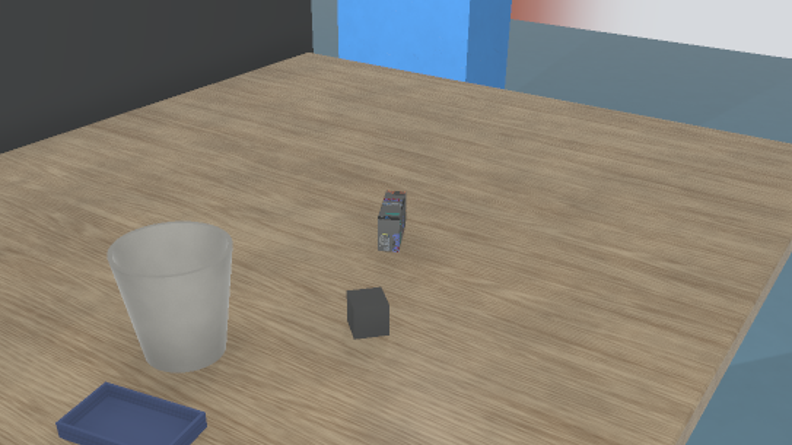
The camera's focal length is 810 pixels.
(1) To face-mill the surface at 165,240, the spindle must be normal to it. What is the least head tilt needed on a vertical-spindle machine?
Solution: 81°
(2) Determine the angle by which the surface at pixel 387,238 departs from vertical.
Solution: 0°
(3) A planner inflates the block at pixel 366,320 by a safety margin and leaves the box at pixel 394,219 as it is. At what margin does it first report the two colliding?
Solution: 10 cm
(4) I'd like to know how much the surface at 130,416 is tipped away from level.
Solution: 0°
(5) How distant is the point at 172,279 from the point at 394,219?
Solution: 23 cm
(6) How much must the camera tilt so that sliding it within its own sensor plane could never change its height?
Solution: 64°
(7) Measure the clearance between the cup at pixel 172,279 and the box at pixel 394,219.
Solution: 16 cm
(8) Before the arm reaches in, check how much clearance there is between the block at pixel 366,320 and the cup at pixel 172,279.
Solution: 8 cm
